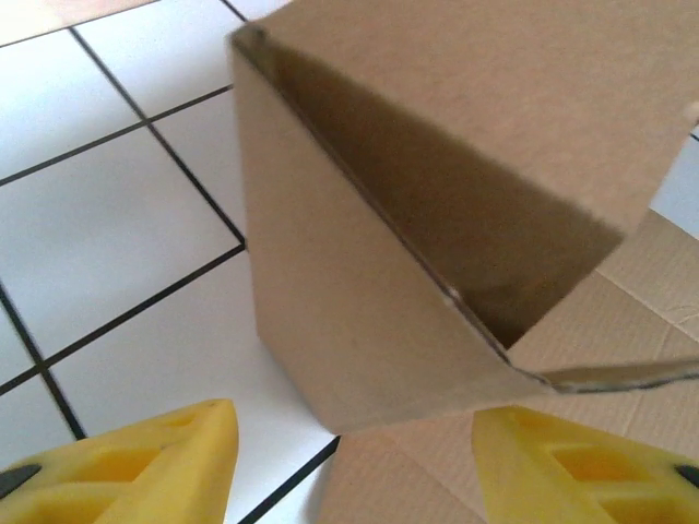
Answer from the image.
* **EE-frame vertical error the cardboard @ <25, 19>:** Up: 3.5 inches
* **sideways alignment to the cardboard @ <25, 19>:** Left: 7.7 inches
